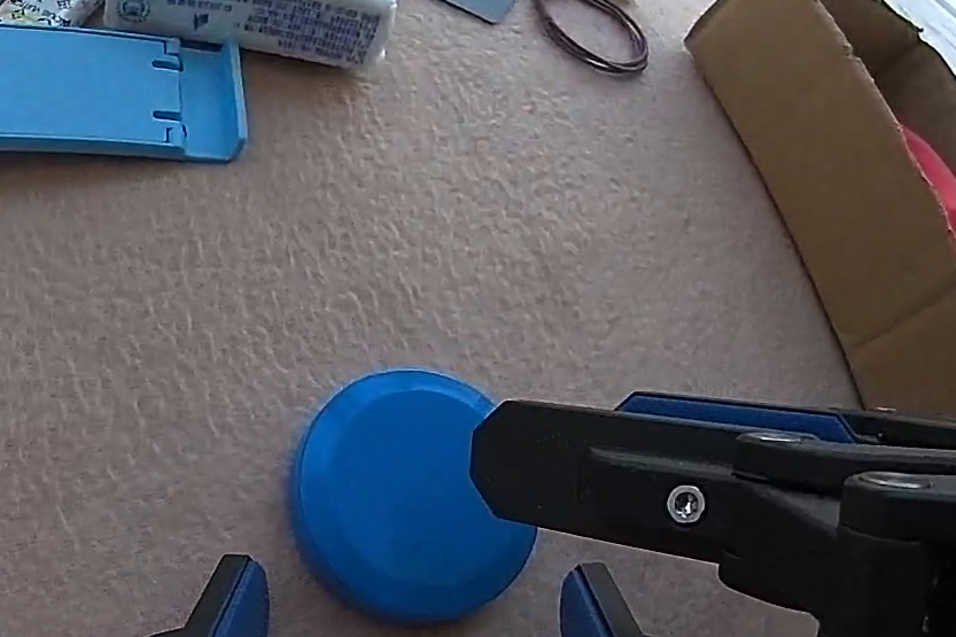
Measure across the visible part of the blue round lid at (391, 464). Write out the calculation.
Real span ≈ 4.9 cm
Opposite edges: (363, 377), (443, 622)
Span in the image = √((443 - 363)² + (622 - 377)²) = 258 px
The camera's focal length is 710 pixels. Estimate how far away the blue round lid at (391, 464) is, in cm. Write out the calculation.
Distance = focal length × real span / span in the image = 710 × 4.9 / 258 = 13.5 cm
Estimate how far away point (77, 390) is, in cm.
12.7
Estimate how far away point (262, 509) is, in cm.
13.2
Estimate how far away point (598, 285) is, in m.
0.19
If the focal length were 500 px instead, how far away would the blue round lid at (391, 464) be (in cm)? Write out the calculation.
Distance = focal length × real span / span in the image = 500 × 4.9 / 258 = 9.5 cm
